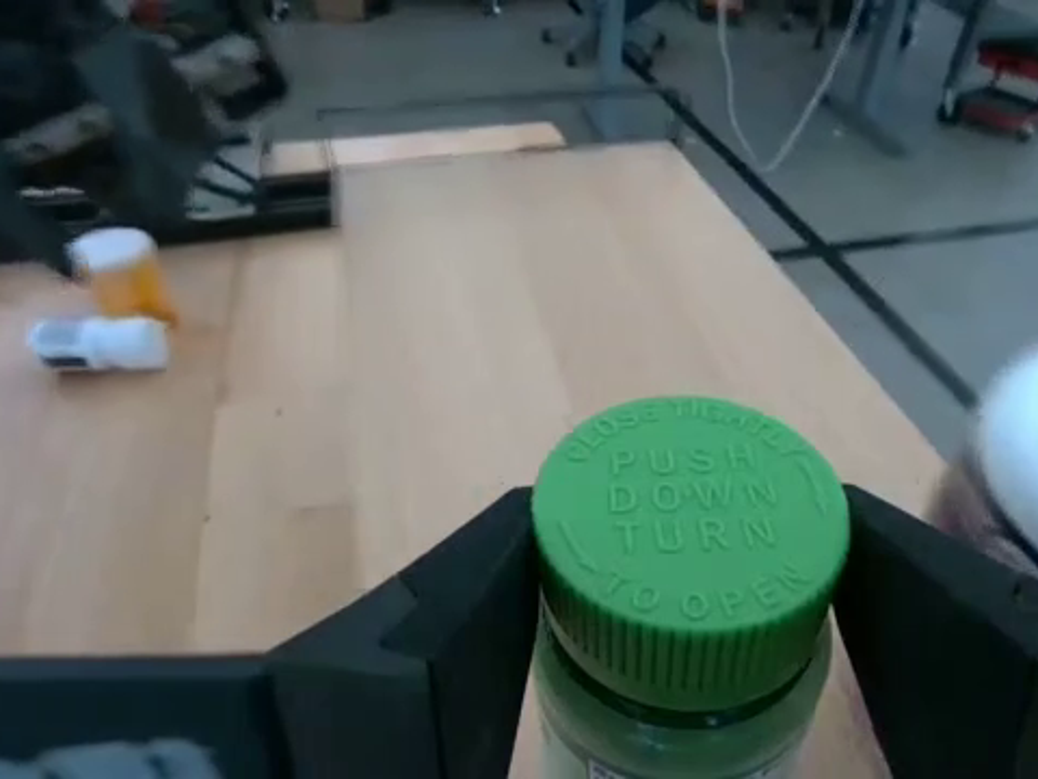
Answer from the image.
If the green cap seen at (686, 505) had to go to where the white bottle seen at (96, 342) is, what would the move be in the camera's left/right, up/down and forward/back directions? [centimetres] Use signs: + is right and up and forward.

[-33.6, +4.7, +34.2]

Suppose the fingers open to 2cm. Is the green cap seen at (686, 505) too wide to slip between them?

yes

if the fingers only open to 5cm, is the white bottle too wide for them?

no

